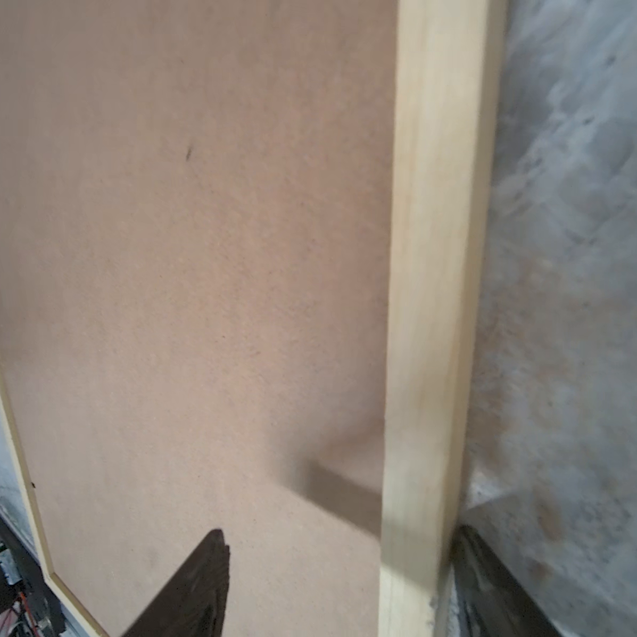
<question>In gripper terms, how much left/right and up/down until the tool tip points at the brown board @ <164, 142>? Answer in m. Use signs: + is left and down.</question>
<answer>(0.053, -0.090)</answer>
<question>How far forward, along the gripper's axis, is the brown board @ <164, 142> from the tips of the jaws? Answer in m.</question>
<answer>0.064</answer>
